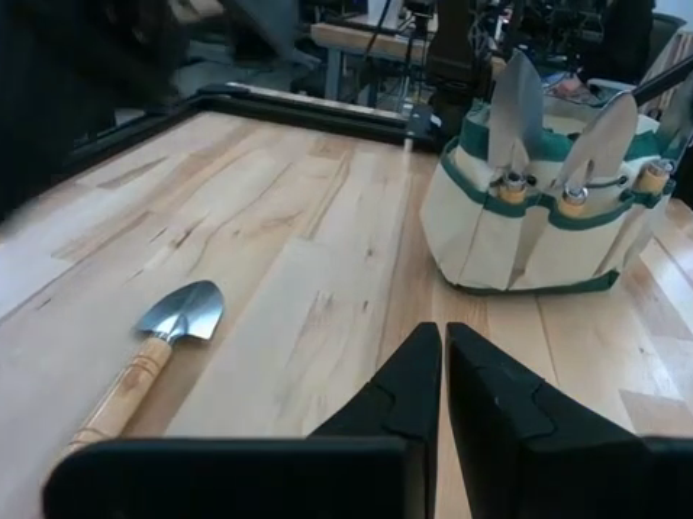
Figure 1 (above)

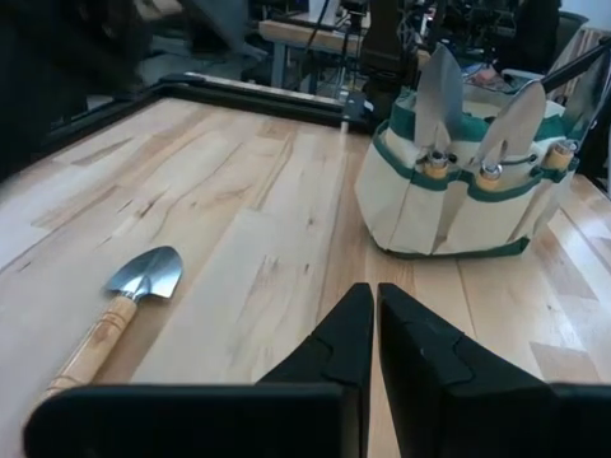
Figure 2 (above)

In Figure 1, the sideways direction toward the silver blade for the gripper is left.
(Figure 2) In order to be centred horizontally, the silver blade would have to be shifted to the right.
